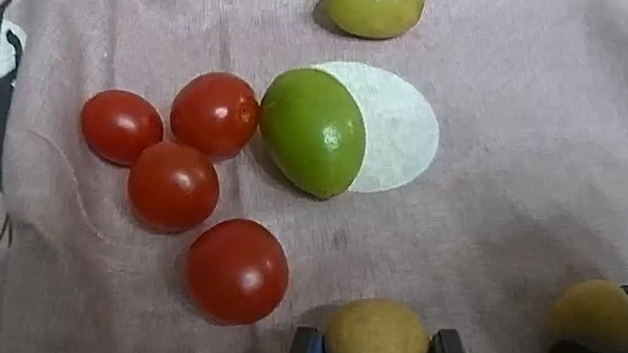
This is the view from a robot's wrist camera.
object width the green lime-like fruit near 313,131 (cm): 3.2
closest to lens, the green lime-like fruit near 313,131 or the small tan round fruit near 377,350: small tan round fruit
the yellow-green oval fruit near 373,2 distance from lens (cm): 20.4
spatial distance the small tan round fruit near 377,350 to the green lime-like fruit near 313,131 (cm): 7.2
